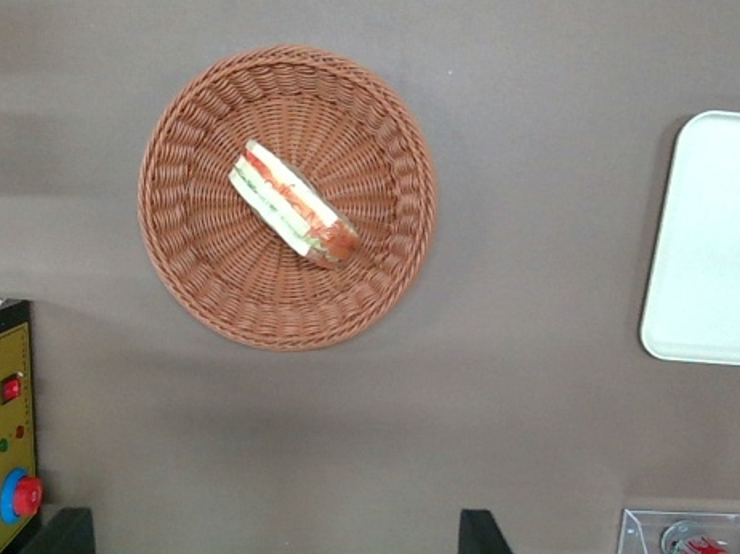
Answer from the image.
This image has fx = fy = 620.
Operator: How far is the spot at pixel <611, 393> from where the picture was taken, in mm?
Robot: Approx. 717 mm
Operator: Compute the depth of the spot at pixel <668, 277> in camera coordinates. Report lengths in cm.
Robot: Approx. 69.7 cm
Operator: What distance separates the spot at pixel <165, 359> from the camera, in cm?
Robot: Approx. 67.9 cm
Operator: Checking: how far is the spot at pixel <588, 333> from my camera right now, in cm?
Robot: Approx. 70.5 cm
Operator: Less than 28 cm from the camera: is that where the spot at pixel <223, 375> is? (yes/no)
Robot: No
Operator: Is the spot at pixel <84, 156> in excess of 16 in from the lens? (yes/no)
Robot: Yes
